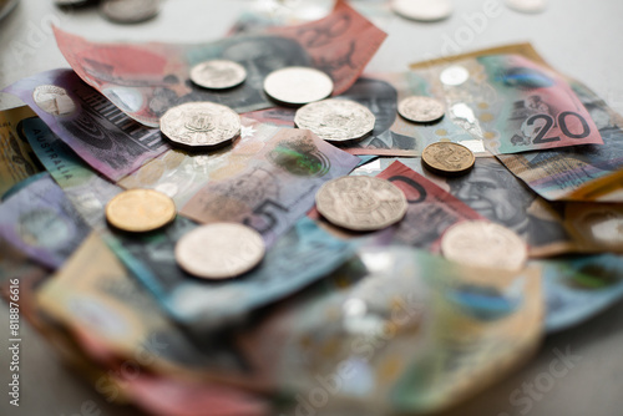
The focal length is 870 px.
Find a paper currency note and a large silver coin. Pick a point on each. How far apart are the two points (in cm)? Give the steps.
Paper currency note: pixel (229, 294), depth ≈ 27.0 cm
Large silver coin: pixel (360, 203), depth ≈ 30.3 cm
Gap across the image ≈ 5.1 cm
Depth gap = 30.3 - 27.0 = 3.3 cm
Distance = √(gap across the image² + depth gap²) = √(5.1² + 3.3²) = 6.1 cm
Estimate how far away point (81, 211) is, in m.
0.298
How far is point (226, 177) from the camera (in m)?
0.316
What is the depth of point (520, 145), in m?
0.337
